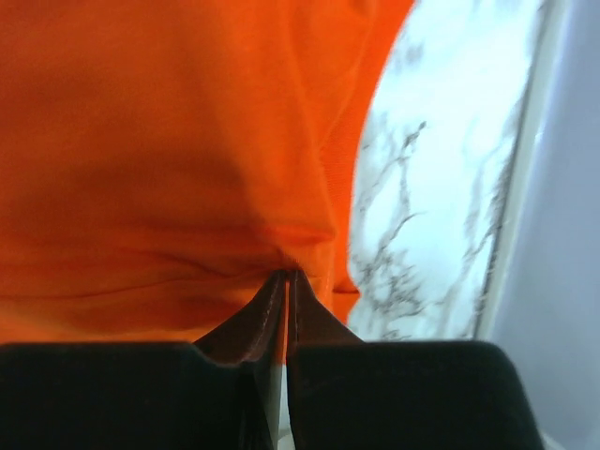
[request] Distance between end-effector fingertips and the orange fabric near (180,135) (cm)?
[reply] 6.7 cm
